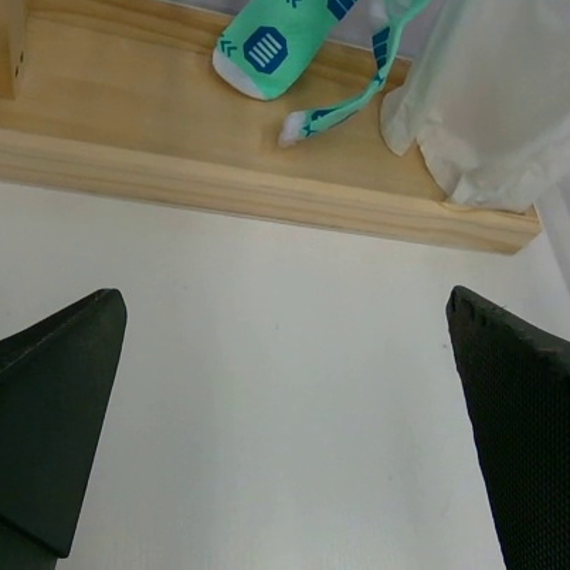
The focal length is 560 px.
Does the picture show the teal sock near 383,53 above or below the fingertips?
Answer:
above
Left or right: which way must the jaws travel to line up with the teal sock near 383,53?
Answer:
right
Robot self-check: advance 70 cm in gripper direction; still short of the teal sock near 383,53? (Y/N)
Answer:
N
